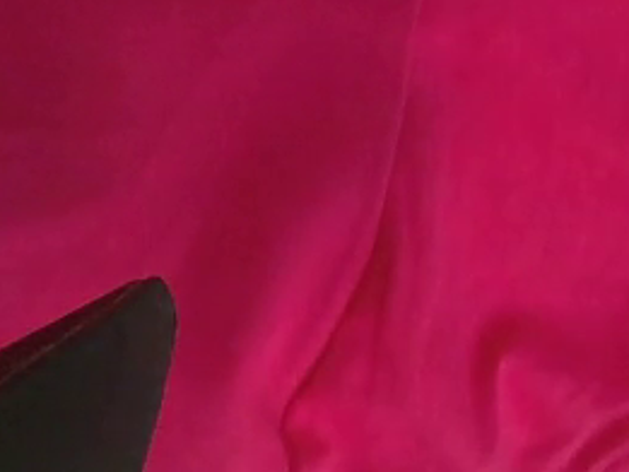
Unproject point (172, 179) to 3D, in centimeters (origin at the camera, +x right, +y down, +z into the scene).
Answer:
(-2.5, -1.1, 17.8)

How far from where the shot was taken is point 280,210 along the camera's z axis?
7.48 inches

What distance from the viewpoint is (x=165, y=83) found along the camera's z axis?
6.67 inches

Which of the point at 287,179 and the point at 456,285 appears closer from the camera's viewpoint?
the point at 287,179

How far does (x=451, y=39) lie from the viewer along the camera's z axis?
0.617 feet

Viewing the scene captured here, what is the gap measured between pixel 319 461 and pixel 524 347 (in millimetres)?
60

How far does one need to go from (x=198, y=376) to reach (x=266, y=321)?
1.7 cm

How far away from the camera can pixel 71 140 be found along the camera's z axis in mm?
168

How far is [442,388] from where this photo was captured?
234mm

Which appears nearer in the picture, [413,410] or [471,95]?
[471,95]

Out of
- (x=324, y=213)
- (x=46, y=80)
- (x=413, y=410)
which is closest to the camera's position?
(x=46, y=80)

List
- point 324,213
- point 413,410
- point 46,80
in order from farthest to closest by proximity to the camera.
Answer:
1. point 413,410
2. point 324,213
3. point 46,80

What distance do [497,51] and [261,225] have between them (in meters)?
0.060

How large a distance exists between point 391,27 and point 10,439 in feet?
0.354

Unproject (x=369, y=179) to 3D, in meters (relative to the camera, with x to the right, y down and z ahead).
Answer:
(0.012, -0.012, 0.194)

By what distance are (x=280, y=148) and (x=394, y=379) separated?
2.77 inches

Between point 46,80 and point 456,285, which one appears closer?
point 46,80

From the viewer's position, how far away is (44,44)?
6.27 inches

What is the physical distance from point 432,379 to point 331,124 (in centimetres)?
7.7

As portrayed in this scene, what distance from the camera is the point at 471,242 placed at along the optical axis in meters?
0.216

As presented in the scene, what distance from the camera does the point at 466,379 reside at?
237mm

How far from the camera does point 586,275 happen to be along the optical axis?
239 mm

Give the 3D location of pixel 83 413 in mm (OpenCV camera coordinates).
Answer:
(-28, 22, 123)
